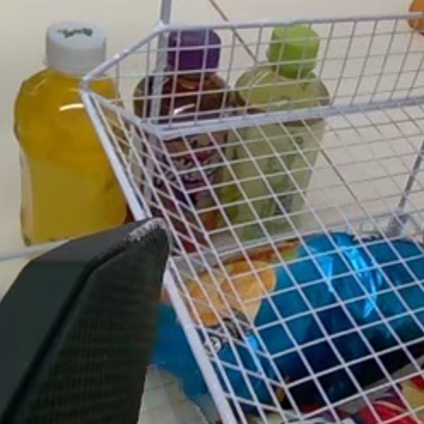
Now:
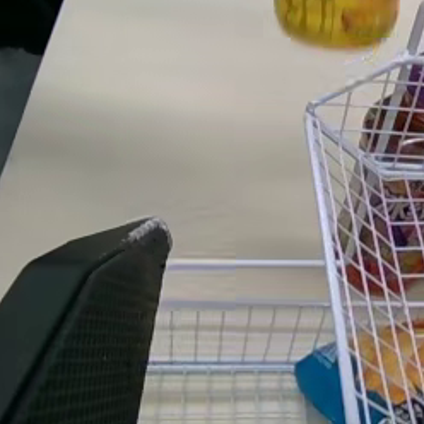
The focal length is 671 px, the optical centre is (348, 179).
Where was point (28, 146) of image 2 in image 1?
out of view
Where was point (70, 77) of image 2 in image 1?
out of view
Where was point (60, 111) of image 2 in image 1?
out of view
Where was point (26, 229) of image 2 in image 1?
out of view
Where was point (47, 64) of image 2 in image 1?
out of view
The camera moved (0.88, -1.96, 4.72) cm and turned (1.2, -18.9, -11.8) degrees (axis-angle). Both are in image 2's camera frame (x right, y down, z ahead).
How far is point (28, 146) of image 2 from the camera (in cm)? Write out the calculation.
In image 1: out of view, so can't triangulate
Depth by eye ≈ 46.1 cm
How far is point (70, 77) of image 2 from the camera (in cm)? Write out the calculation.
In image 1: out of view, so can't triangulate
Depth by eye ≈ 52.3 cm
